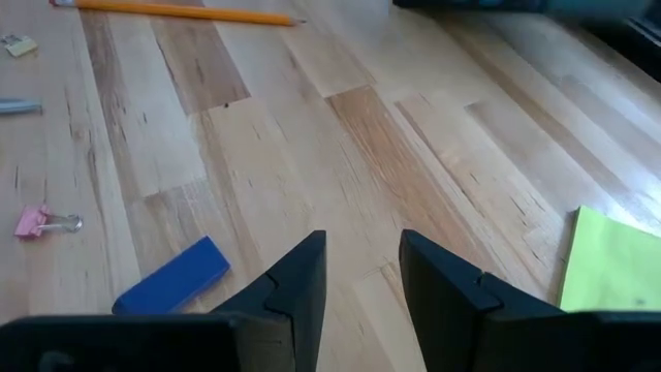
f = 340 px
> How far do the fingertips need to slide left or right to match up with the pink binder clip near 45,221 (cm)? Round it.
Maybe 15 cm to the left.
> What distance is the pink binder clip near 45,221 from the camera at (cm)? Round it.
That's 16 cm.
